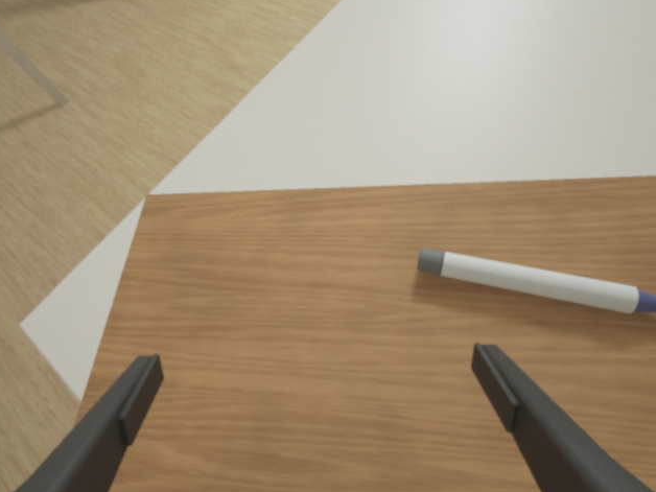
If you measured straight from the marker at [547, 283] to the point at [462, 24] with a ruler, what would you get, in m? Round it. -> 0.21 meters
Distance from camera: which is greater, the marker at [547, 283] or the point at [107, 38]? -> The point at [107, 38]
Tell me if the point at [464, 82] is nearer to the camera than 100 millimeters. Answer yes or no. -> No
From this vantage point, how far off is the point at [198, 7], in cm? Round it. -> 186 centimeters
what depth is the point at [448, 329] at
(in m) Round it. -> 0.20 meters
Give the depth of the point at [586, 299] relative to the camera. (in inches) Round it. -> 7 inches
